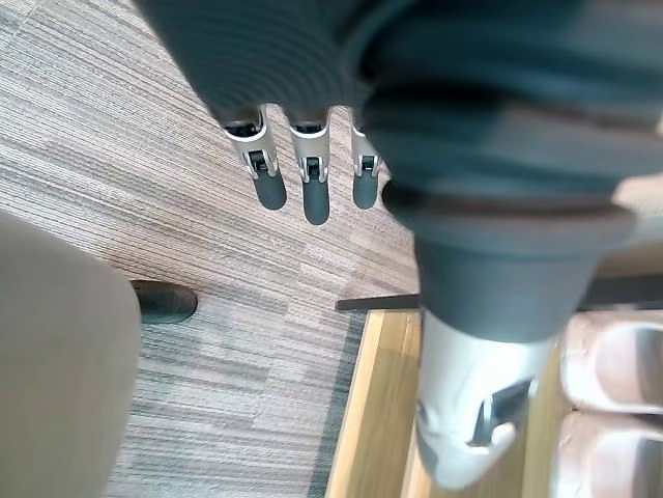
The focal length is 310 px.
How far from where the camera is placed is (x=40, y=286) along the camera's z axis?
0.483ft

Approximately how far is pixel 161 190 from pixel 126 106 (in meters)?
0.138

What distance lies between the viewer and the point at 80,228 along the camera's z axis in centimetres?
43.8

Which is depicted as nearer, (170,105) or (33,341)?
(33,341)

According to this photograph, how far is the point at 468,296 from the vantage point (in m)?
0.071

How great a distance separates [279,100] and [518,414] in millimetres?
107

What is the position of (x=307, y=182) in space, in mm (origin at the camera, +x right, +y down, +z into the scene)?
(-19, -39, 163)

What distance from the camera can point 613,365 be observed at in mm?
223

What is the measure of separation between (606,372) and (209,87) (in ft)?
0.964

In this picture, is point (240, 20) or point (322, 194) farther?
point (322, 194)

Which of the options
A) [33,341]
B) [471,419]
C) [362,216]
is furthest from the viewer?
[362,216]

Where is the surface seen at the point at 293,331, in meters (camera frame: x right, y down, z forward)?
(-0.089, 0.135, 0.568)

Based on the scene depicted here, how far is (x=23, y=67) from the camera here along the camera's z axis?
427mm

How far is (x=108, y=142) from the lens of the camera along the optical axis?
46.7cm

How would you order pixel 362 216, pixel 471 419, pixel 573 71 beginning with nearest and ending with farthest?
pixel 573 71 < pixel 471 419 < pixel 362 216

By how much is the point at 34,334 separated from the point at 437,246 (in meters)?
0.177

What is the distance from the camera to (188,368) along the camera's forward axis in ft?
1.581

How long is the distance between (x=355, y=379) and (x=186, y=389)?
26.6 centimetres

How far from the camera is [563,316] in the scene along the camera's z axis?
7.5 centimetres

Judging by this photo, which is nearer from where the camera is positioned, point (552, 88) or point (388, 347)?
point (552, 88)

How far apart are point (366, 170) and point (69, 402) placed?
18.4 centimetres

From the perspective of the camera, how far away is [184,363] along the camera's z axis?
48.1 cm

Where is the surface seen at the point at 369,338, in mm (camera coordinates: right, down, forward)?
(46, 139, 534)
